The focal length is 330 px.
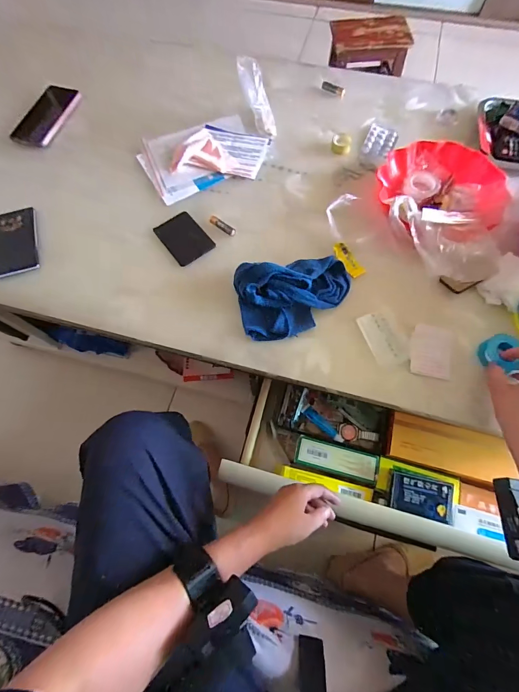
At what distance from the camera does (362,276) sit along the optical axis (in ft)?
1.650

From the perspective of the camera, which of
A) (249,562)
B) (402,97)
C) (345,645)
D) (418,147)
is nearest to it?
(249,562)

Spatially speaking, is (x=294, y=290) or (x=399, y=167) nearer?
(x=294, y=290)

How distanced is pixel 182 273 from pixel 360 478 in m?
0.459

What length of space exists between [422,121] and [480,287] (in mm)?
383

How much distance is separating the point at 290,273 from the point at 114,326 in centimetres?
37.6

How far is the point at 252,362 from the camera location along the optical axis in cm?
46.5

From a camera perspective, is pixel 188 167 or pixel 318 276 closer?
pixel 318 276

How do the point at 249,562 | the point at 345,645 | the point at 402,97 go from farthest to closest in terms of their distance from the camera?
the point at 402,97, the point at 345,645, the point at 249,562

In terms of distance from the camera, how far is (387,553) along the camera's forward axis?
746 millimetres

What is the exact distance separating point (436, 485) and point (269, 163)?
0.637 metres

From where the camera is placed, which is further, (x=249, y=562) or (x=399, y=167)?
(x=399, y=167)

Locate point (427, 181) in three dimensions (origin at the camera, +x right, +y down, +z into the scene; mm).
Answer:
(288, -283, 551)

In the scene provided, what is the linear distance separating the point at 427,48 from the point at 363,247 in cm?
163.7

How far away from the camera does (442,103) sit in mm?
649

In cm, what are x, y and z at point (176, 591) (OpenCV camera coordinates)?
(-8.4, 24.7, 33.5)

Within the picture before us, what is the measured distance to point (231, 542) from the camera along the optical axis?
0.371m

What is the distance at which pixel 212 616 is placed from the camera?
0.313m

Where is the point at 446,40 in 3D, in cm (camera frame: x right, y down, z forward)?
(85.8, -140.4, 146.3)

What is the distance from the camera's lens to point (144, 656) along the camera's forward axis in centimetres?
30.0

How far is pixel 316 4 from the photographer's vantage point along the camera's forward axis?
5.268 ft

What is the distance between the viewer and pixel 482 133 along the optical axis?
23.08 inches

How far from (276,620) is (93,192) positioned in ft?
2.368
